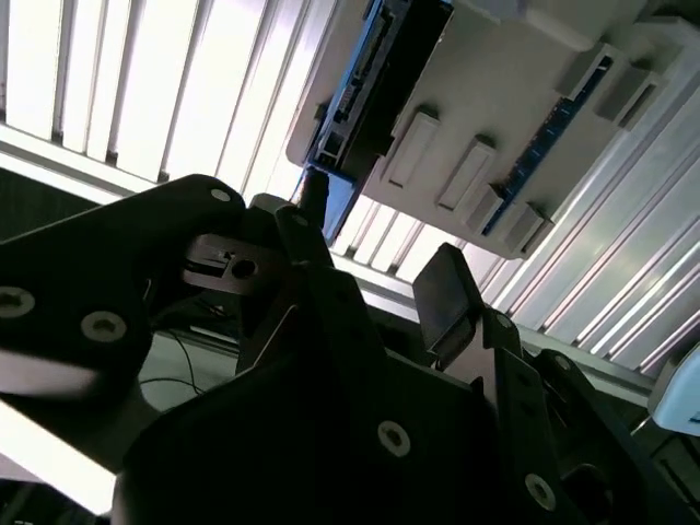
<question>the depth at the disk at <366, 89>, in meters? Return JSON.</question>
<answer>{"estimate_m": 0.152}</answer>
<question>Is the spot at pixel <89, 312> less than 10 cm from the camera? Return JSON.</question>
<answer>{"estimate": true}</answer>
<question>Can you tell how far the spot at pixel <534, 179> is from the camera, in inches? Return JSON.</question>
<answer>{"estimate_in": 12.6}</answer>
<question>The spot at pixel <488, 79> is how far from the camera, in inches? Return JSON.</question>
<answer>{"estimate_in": 11.2}</answer>
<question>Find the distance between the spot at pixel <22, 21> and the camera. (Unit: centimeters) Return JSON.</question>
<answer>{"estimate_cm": 27.7}</answer>
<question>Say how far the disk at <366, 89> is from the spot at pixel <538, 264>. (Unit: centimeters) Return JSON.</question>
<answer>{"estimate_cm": 27.1}</answer>
